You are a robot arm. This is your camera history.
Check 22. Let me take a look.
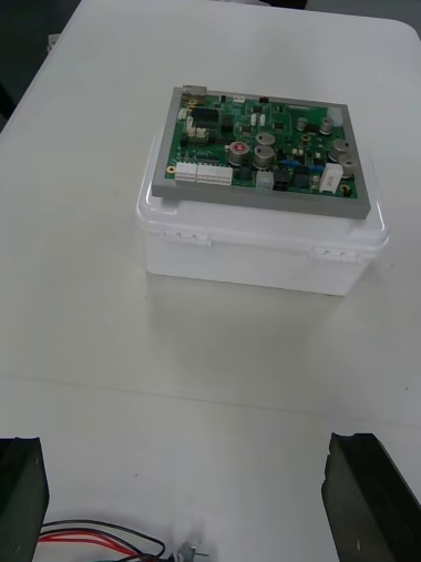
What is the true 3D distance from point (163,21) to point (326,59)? 0.337 m
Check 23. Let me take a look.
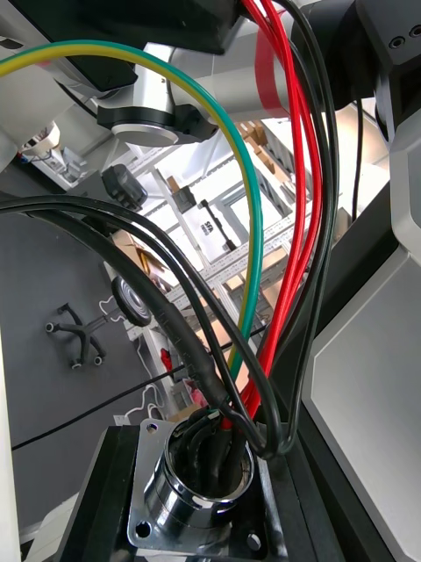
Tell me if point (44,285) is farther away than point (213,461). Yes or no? yes
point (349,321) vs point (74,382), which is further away point (74,382)
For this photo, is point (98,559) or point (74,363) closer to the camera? point (98,559)
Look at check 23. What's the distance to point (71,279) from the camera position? 2.337 m
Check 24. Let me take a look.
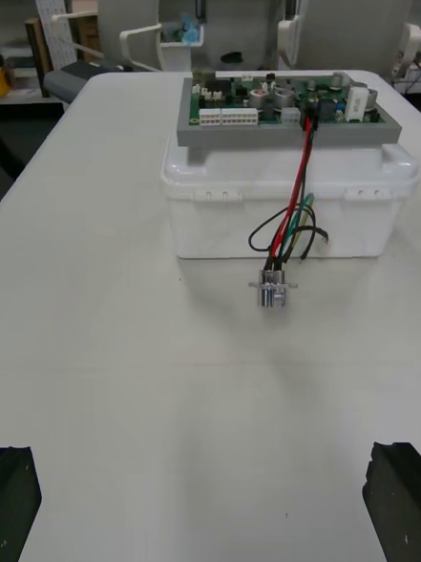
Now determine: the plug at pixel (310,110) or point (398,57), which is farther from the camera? point (398,57)
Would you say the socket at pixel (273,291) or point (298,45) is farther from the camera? point (298,45)
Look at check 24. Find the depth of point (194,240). 0.405 m
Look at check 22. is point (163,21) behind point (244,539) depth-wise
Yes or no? yes
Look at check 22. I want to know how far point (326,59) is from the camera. 0.811 m
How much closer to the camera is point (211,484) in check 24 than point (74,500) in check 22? 0.113 m
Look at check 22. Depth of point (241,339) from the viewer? 0.457 m
